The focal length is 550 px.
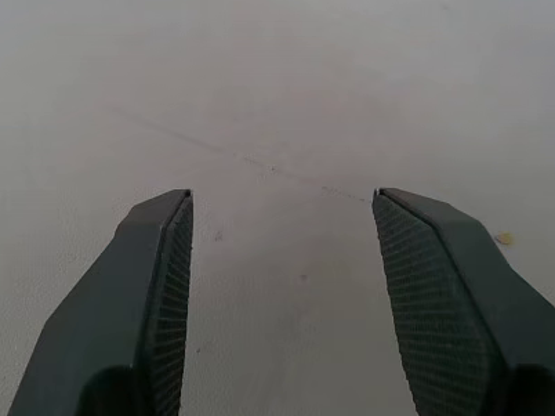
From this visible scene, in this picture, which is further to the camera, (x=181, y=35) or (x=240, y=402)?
(x=181, y=35)

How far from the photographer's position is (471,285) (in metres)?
0.068

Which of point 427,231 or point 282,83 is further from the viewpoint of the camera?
point 282,83

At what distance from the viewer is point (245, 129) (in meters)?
0.128

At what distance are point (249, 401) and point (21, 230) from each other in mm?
58

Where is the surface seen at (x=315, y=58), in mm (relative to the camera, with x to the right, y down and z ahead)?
(10, -40, 143)

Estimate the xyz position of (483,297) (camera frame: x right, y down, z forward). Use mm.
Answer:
(24, 10, 67)

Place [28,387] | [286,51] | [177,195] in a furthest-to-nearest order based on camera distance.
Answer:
[286,51], [177,195], [28,387]

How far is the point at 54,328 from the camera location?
0.067m

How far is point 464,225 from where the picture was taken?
79 millimetres

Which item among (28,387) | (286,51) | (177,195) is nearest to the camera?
(28,387)

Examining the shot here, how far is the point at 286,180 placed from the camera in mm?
120

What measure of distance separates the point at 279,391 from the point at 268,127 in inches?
2.59

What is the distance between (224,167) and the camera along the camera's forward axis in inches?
4.72

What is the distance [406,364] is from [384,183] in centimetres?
4.8

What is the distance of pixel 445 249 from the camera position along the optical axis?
7.4 cm

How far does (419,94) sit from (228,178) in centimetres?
5.7

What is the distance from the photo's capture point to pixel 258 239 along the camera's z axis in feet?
0.349

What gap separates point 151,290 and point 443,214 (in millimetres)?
45

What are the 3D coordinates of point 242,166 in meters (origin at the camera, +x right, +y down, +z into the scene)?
(-0.008, -0.009, 0.121)

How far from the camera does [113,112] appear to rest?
0.125m
